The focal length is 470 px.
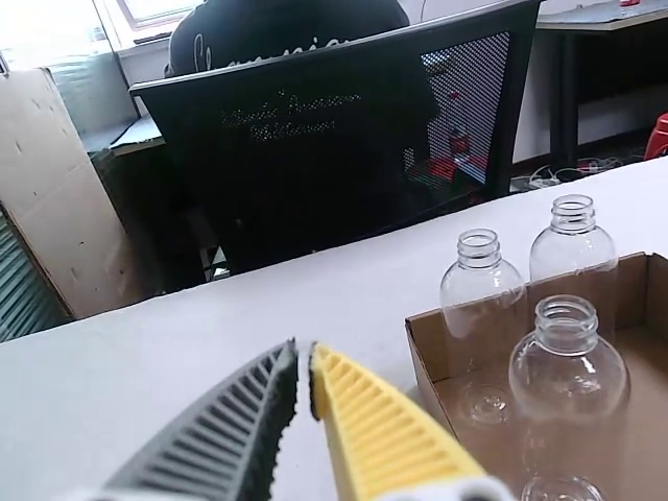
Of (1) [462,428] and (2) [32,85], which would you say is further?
(2) [32,85]

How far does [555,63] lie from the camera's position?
90.95 inches

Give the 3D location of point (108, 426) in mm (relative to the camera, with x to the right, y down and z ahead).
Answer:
(-173, 133, 358)

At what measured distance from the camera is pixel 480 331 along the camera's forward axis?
0.247 meters

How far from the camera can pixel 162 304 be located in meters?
0.514

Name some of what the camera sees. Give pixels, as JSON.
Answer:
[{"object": "box", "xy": [428, 354]}]

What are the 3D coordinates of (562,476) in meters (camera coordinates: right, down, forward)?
(0.101, 0.100, 0.210)

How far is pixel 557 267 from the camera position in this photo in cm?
24.7

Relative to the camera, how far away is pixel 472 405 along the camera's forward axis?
0.277 metres

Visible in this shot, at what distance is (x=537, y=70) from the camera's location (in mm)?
2324

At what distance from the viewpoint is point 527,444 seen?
0.674ft

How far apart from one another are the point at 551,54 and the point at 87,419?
99.77 inches

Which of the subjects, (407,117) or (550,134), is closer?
(407,117)

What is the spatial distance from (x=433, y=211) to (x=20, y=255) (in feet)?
3.414

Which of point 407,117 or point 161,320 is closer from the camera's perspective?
point 161,320

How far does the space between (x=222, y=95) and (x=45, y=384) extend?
0.377 metres

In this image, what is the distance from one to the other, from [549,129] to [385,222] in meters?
2.096

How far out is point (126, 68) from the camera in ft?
7.691
